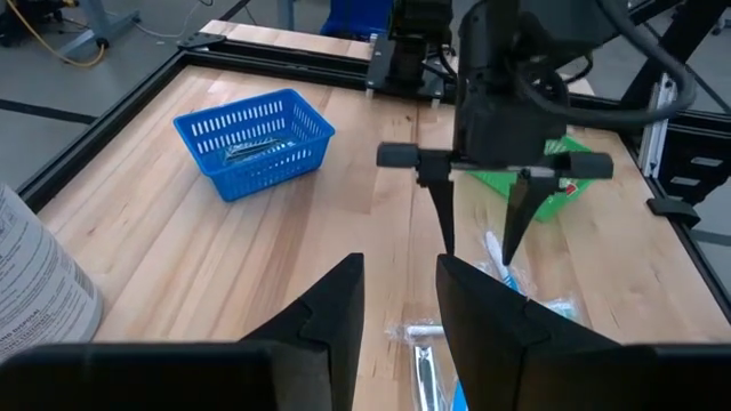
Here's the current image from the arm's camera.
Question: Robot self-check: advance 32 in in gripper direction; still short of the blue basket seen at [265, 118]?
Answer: Nope.

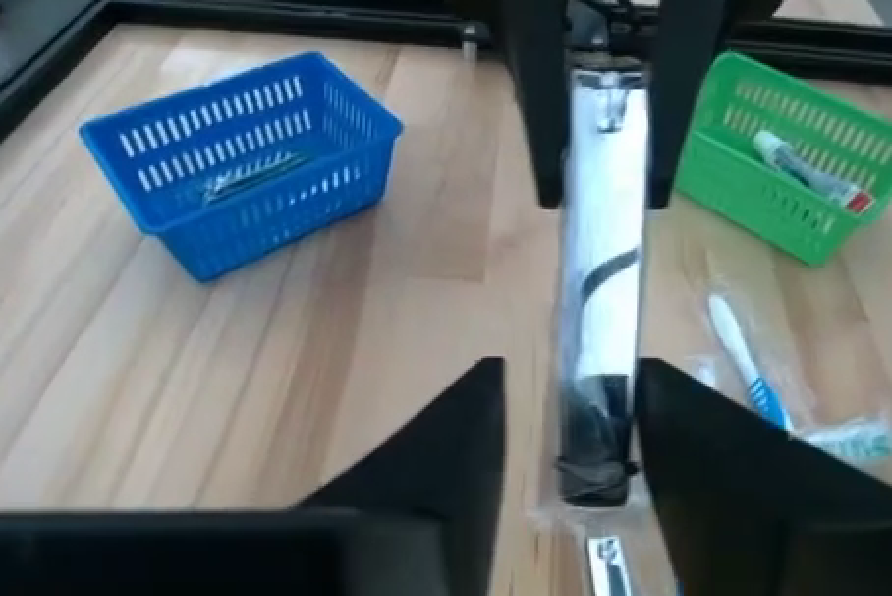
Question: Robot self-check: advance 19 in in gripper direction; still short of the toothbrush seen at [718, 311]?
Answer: Nope.

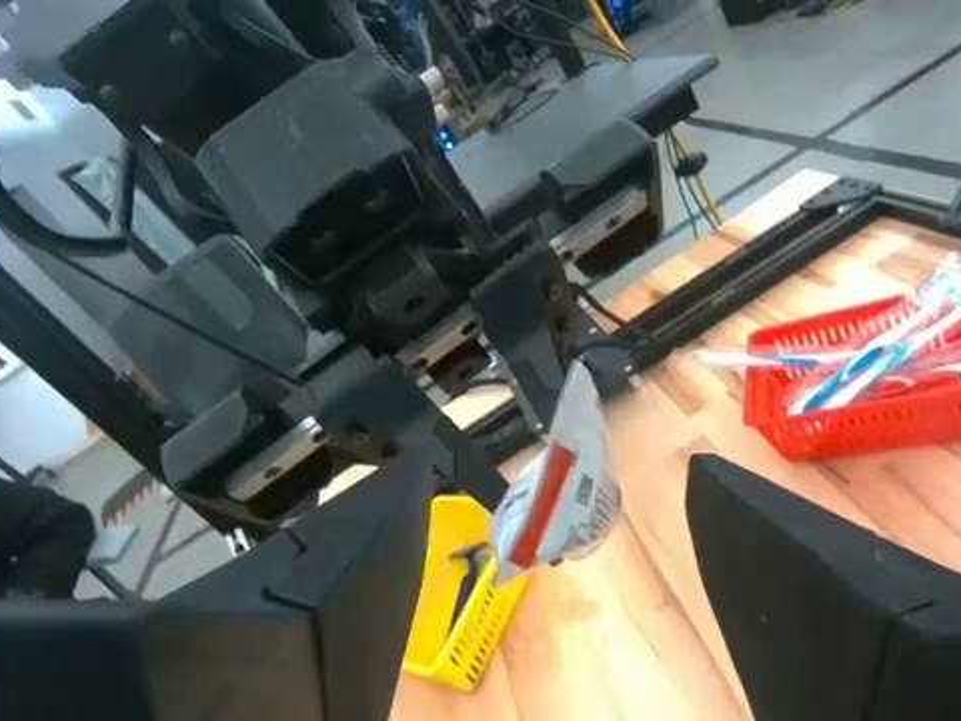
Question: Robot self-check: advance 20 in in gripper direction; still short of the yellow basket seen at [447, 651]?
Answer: Nope.

